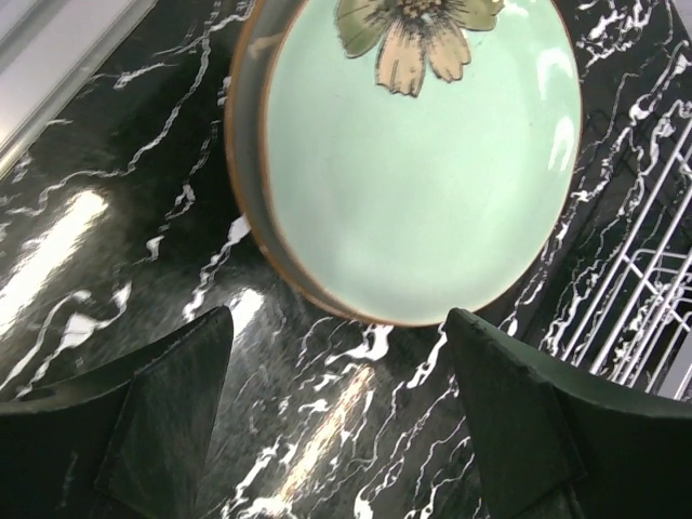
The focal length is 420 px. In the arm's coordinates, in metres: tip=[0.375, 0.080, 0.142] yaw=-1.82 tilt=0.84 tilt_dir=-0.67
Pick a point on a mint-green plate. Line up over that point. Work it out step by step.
Mint-green plate: at (422, 119)
Where the gripper would land: (259, 270)
Error right in the image ≈ 0.074 m
Error up in the image ≈ 0.088 m
Image right, in the arm's axes = (cos(yaw), sin(yaw)) = (cos(-1.82), sin(-1.82)) = (-0.247, -0.969)
Image up, in the arm's axes = (-sin(yaw), cos(yaw)) = (0.969, -0.247)
Move = error right × image right + error up × image up = 0.074 × (-0.247, -0.969) + 0.088 × (0.969, -0.247) = (0.067, -0.093) m
Target = tip + move = (0.375, 0.080) + (0.067, -0.093) = (0.442, -0.013) m
Distance to move = √(0.067² + (-0.093)²) = 0.115 m
Lined up before the move (within 0.02 m)? 0.115 ≥ 0.02, so no
